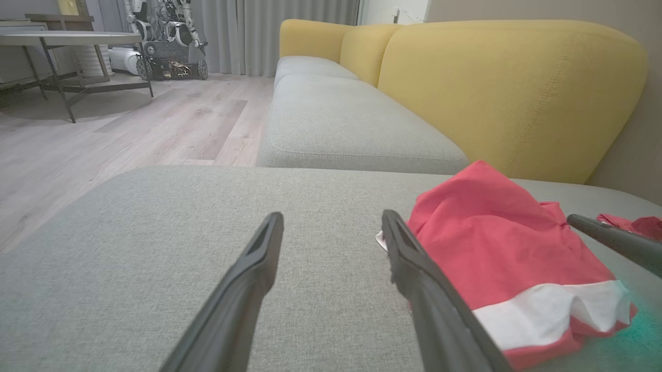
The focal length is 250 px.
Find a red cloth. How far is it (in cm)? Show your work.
Position in the image: (523, 269)
Edges: (454, 176), (581, 344)
Span in the image = sqrt((581 - 454)**2 + (344 - 176)**2) = 211 px
Actual span ~ 16.1 cm
Depth = focal length * actual span / span in the image = 250 * 16.1 / 211 = 19.1 cm
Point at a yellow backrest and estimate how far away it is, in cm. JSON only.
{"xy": [366, 39], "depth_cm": 170.5}
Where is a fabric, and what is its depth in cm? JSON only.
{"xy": [339, 127], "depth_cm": 66.5}
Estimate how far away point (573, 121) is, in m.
0.55
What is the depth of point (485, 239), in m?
0.21
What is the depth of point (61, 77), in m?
2.15
